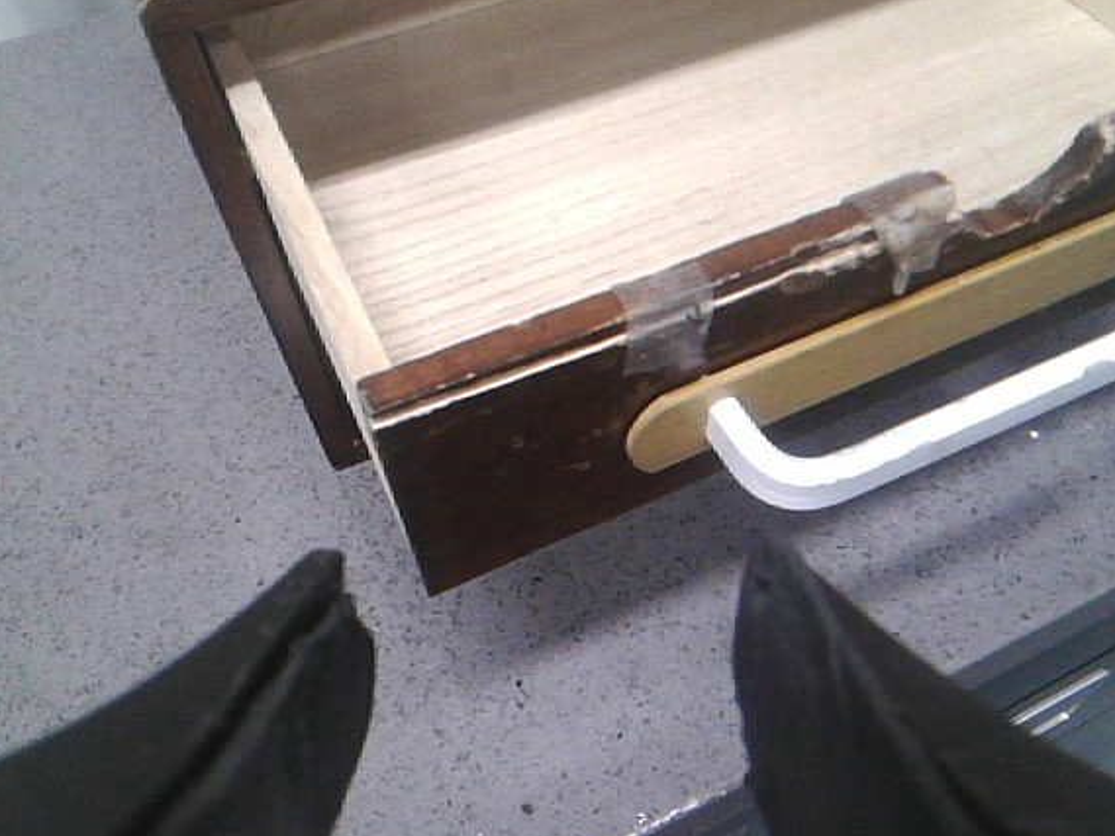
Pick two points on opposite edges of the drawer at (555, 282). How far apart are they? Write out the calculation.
Physical size ~ 25.2 cm
Edge pixels: (255, 282), (1098, 282)
Size in the image = 1098 - 255 = 843 px
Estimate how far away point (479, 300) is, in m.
0.301
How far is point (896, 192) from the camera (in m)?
0.214
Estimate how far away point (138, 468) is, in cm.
41.3
